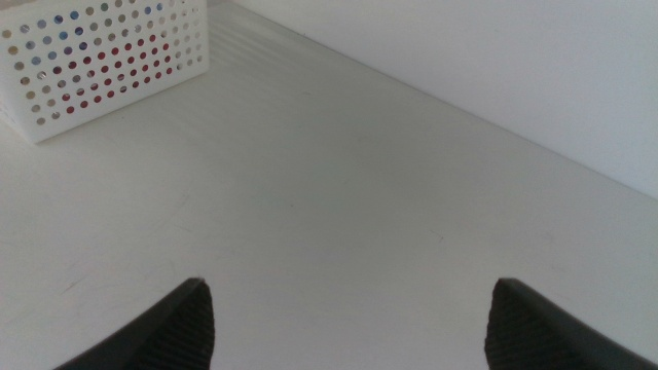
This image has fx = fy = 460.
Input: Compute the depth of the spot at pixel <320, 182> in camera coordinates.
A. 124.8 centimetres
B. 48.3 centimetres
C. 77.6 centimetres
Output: B
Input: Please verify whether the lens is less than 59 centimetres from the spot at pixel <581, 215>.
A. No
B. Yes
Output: B
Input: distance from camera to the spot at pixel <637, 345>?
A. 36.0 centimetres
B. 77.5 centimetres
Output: A
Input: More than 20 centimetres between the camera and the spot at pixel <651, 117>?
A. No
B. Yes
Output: B
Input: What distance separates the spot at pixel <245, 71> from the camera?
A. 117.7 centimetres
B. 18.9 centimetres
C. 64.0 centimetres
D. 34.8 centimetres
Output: C
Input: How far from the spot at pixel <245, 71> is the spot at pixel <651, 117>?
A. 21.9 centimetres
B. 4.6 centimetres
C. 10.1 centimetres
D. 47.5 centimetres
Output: D
